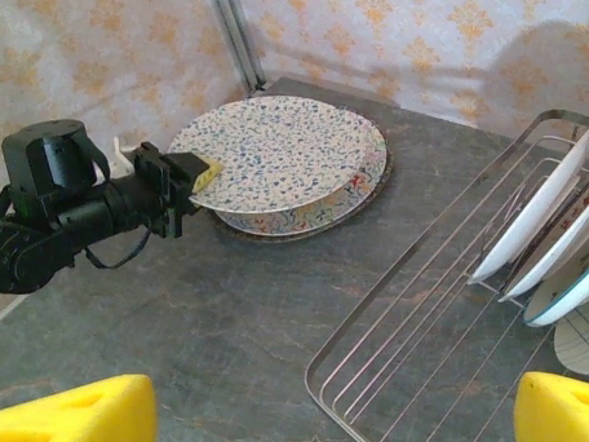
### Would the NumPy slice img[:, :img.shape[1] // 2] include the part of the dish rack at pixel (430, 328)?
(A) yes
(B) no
(B) no

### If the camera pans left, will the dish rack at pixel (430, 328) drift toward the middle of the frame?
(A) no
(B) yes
(A) no

